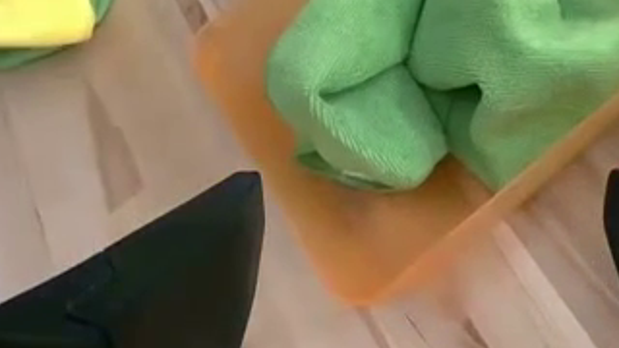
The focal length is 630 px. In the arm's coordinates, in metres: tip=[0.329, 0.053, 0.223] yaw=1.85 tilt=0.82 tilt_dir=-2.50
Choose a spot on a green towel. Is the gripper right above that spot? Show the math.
Green towel: at (451, 49)
Spot straight below the gripper: (576, 301)
Error right in the picture ≈ -0.042 m
Error up in the picture ≈ 0.118 m
Picture right, in the arm's axes = (cos(yaw), sin(yaw)) = (cos(1.85), sin(1.85)) = (-0.276, 0.961)
Picture up, in the arm's axes = (-sin(yaw), cos(yaw)) = (-0.961, -0.276)
Move = error right * picture right + error up * picture up = -0.042 * (-0.276, 0.961) + 0.118 * (-0.961, -0.276) = (-0.102, -0.073) m
Target = tip + move = (0.329, 0.053) + (-0.102, -0.073) = (0.227, -0.020) m
Distance to move = sqrt((-0.102)^2 + (-0.073)^2) = 0.125 m
Lined up (within 0.02 m)? 0.125 >= 0.02, so no
